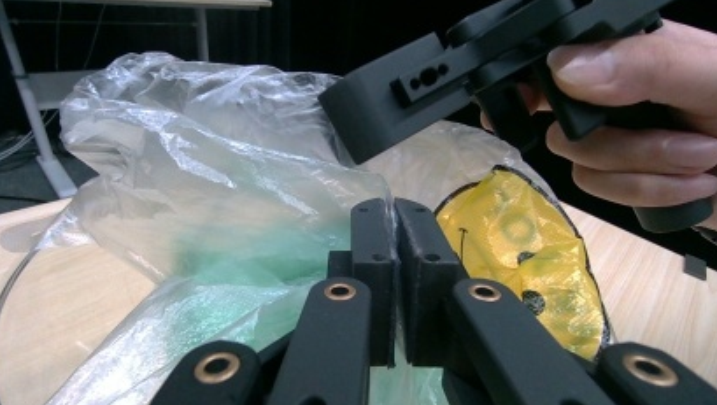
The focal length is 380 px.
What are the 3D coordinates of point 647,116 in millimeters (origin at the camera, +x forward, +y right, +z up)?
(138, 105, 31)

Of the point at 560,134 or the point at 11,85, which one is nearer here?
the point at 560,134

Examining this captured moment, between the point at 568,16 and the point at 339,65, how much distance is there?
1.70m

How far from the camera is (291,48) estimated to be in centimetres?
155.5

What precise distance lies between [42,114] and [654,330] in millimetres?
2325

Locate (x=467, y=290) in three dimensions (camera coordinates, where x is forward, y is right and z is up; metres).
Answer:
(0.068, 0.020, -0.016)

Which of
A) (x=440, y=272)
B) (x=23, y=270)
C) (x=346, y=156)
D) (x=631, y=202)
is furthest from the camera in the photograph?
(x=23, y=270)

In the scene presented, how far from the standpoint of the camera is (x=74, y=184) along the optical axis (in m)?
1.56

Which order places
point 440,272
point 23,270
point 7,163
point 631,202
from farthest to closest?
point 7,163
point 23,270
point 631,202
point 440,272

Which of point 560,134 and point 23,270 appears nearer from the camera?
point 560,134

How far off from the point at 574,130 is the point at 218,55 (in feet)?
8.38

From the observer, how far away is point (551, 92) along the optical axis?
0.392 ft

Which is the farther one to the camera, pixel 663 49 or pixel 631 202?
pixel 631 202

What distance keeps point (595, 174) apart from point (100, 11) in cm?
223.4

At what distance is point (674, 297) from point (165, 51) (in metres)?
2.28

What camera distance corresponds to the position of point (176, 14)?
1946 millimetres

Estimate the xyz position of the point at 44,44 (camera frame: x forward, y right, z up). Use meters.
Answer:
(1.690, -1.412, 0.710)

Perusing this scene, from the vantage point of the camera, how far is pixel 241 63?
2.45m

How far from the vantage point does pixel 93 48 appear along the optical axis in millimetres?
1803

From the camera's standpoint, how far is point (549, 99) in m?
0.12

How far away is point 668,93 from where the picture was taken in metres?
0.12

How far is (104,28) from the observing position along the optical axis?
1.79 meters

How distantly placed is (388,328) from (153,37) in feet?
7.58
